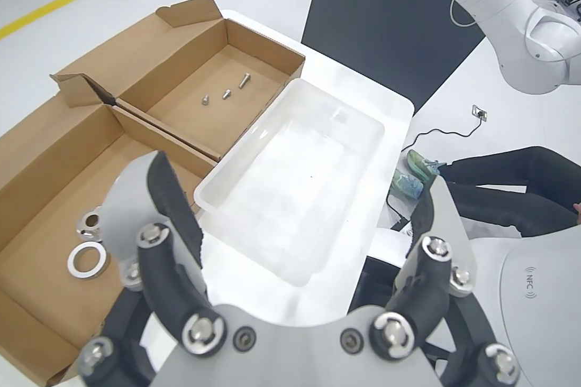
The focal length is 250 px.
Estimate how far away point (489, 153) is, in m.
1.685
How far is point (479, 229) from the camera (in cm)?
134.3
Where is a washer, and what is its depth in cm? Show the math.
Location: (96, 271)
Edge pixels: (67, 260), (107, 260)
Apparent size = 107 - 67 = 40 px
Real size ≈ 5.6 cm
Depth = focal length × real size / apparent size = 250 × 5.6 / 40 = 35.0 cm
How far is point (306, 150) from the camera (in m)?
0.522
